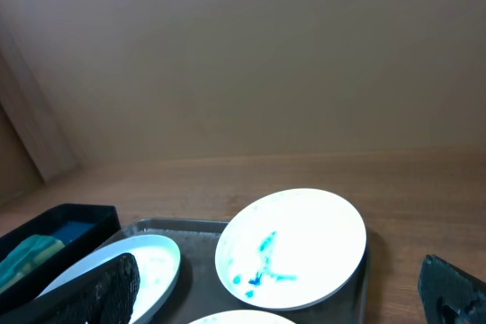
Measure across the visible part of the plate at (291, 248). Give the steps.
Actual span ~ 18.0 cm
Edge pixels: (216, 249), (364, 249)
Span in the image = 364 - 216 = 148 px
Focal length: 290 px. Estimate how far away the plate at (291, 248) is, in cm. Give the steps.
Depth = focal length * actual span / span in the image = 290 * 18.0 / 148 = 35.3 cm
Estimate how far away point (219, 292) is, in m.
0.34
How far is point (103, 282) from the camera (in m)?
0.08
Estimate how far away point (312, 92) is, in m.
0.60
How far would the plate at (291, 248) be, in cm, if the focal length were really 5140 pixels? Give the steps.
Depth = focal length * actual span / span in the image = 5140 * 18.0 / 148 = 625.1 cm
